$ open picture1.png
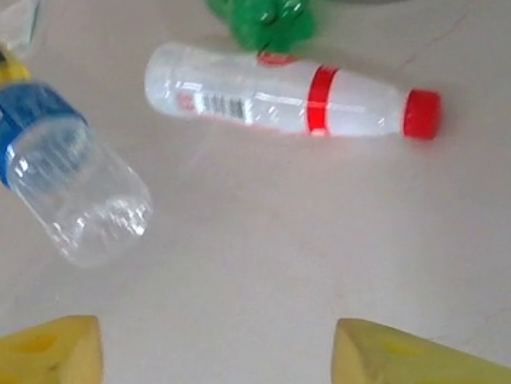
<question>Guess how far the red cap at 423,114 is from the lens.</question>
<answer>Around 32.6 centimeters.</answer>
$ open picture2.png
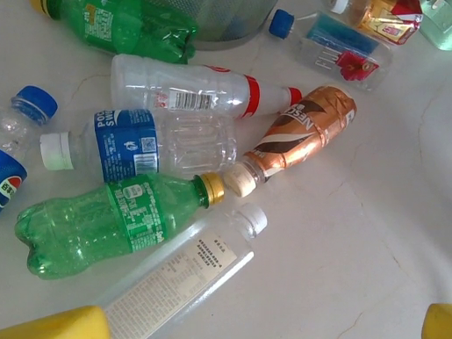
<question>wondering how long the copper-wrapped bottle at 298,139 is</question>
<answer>Around 16.5 centimeters.</answer>
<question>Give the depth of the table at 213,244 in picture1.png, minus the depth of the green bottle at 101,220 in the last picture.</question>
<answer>14.2 centimeters.</answer>
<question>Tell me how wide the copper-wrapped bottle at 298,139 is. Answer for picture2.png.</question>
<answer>Around 4.9 centimeters.</answer>
